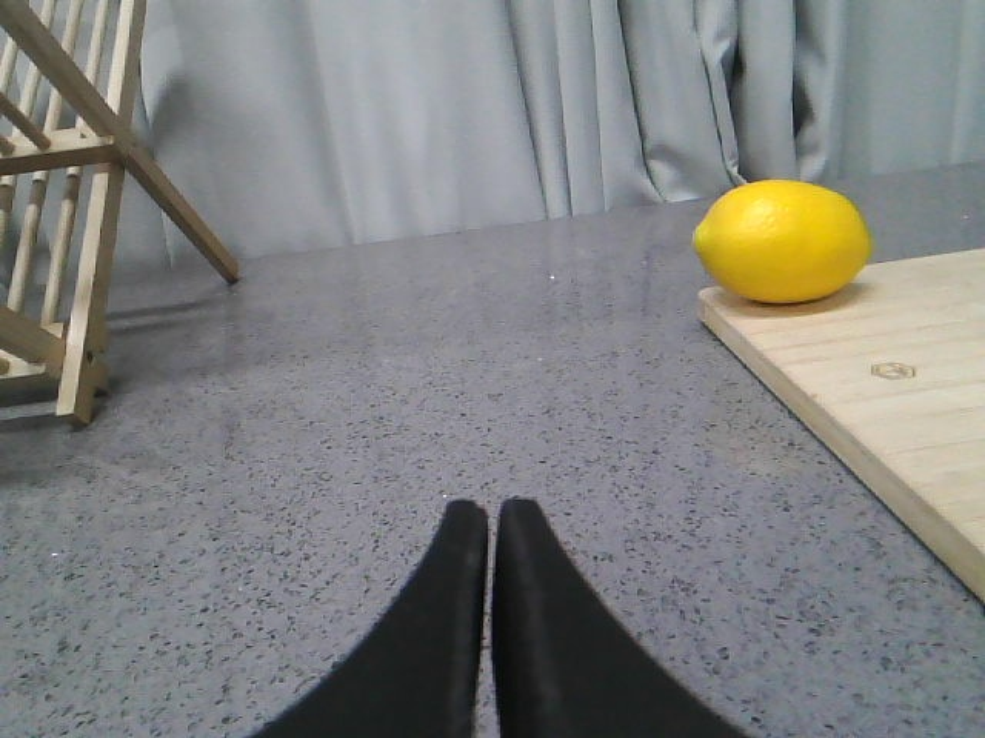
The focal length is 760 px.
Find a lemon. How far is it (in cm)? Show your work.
Pixel: (777, 239)
Edge pixels: (781, 180), (781, 302)
Apparent size = 302 - 180 = 122 px
Actual size ≈ 6.1 cm
Distance = focal length × actual size / apparent size = 760 × 6.1 / 122 = 38.0 cm
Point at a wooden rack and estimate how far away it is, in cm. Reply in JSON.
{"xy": [94, 152], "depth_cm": 48.0}
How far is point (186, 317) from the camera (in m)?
0.599
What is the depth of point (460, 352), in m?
0.456
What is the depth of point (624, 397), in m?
0.372
